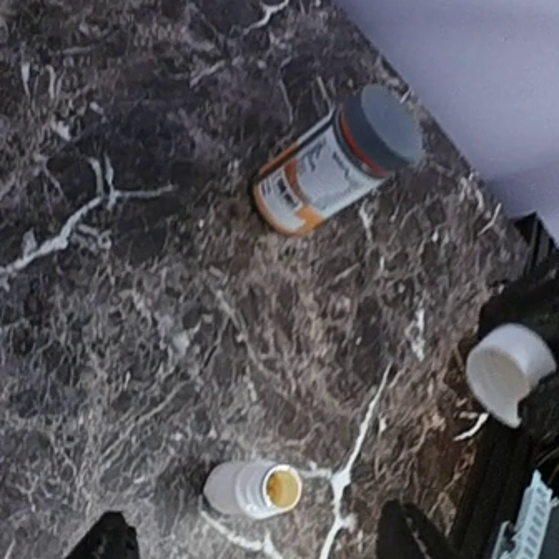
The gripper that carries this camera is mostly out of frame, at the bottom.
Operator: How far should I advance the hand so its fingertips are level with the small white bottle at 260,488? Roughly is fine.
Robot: About 0.11 meters
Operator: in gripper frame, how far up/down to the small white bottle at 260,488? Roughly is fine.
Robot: Down: 0.12 meters
